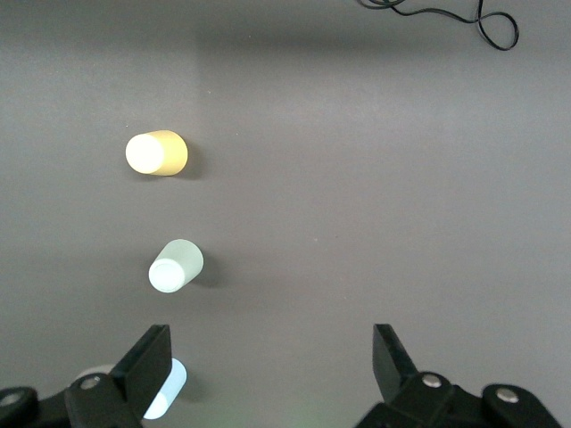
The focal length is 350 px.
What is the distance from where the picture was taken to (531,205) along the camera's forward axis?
60.5cm

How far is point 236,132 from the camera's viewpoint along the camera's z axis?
0.57 meters

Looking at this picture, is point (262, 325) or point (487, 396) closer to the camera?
point (487, 396)

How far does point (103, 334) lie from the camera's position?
0.64 metres

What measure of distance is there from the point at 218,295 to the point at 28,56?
1.641 ft

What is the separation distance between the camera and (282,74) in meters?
0.56

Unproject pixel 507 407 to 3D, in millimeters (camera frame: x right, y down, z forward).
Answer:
(58, 51, 90)

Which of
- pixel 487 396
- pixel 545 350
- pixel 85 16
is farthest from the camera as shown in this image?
pixel 545 350

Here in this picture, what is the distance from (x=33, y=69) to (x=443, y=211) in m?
0.72

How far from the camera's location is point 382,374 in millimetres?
136

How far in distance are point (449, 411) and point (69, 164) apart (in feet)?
2.15

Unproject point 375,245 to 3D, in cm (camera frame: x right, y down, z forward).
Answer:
(15.5, 5.4, 61.5)

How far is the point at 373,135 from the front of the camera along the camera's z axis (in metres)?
0.58

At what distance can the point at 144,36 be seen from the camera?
0.55 meters

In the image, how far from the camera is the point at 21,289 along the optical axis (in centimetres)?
62.2

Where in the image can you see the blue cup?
(168, 389)

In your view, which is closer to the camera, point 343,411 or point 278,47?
point 278,47

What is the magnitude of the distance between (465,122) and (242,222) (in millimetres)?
415
